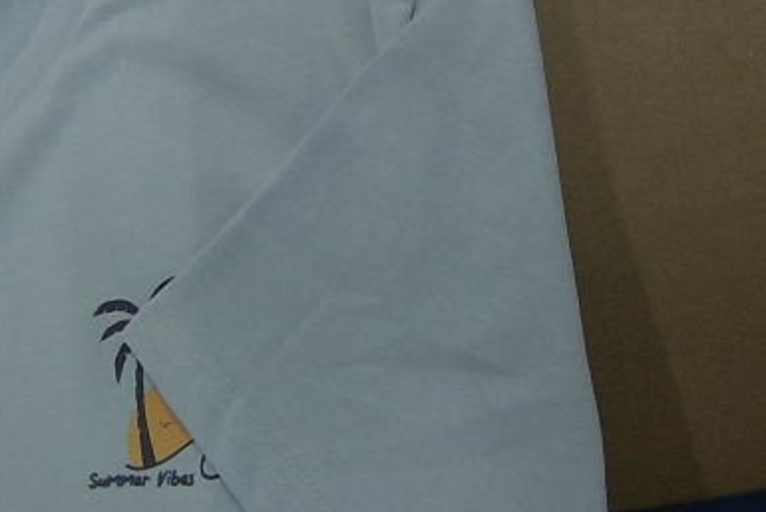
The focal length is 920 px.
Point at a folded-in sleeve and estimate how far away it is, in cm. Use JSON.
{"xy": [367, 347], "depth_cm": 28.5}
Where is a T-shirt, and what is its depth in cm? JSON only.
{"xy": [156, 333], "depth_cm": 31.3}
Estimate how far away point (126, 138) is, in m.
0.345
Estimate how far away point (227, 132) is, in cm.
32.8
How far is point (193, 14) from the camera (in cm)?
34.8
